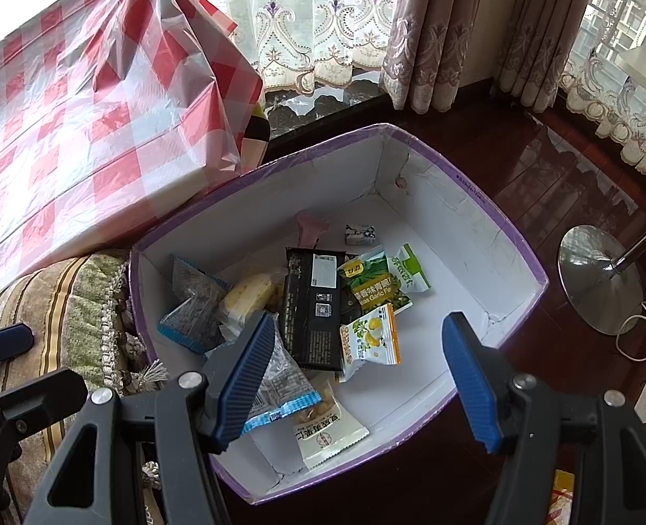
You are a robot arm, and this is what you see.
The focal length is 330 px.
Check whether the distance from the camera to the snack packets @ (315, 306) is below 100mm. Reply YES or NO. NO
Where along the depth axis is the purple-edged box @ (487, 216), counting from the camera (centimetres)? 28.6cm
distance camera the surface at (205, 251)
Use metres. 0.332m
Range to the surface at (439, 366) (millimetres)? 317mm
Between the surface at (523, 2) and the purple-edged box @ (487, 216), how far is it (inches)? 52.5in
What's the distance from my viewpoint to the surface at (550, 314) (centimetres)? 81.3cm
